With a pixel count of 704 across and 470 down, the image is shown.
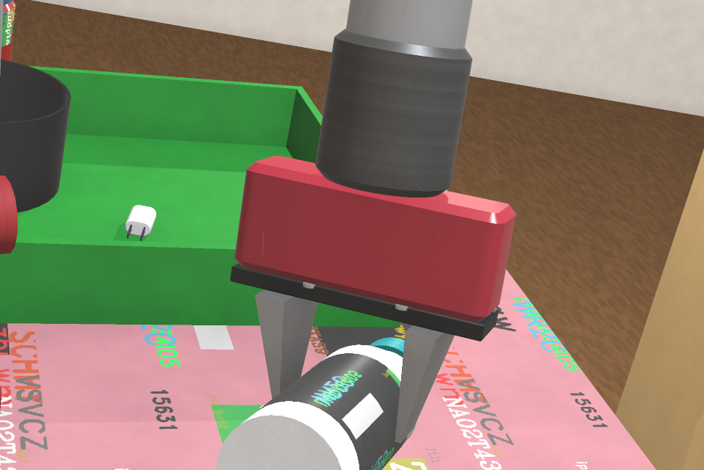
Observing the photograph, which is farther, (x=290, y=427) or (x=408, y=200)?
(x=408, y=200)

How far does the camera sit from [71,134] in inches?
55.97

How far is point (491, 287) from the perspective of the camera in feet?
1.420

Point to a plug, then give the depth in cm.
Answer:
(140,221), 123.2 cm

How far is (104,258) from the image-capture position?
1.062 metres

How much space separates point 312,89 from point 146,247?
3411 millimetres

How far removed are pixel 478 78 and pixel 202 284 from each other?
389.8cm

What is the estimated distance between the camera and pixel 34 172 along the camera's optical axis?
4.025 ft

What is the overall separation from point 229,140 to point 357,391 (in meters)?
1.060

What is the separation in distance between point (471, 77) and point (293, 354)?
14.764 ft

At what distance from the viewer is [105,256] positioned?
3.484ft

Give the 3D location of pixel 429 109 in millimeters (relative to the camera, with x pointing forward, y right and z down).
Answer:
(423, 25, -41)

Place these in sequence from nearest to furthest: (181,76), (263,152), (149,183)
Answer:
1. (149,183)
2. (263,152)
3. (181,76)

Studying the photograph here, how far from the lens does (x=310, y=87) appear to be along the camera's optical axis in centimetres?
446.6

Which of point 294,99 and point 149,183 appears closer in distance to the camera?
point 149,183

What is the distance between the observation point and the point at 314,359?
3.625 ft

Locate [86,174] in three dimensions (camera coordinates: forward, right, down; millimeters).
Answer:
(1338, -273, -62)

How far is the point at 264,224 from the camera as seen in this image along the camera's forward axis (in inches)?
17.76
